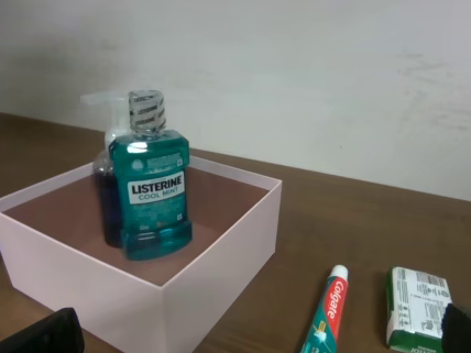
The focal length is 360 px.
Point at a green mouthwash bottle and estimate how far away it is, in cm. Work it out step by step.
Location: (150, 153)
Edge pixels: (147, 90), (153, 257)
Size in the image = sqrt((153 - 147)**2 + (257 - 90)**2) = 167 px
True size ~ 16.9 cm
Depth = focal length * true size / size in the image = 360 * 16.9 / 167 = 36.4 cm
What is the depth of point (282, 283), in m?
0.372
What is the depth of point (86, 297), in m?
0.271
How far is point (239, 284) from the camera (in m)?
0.344
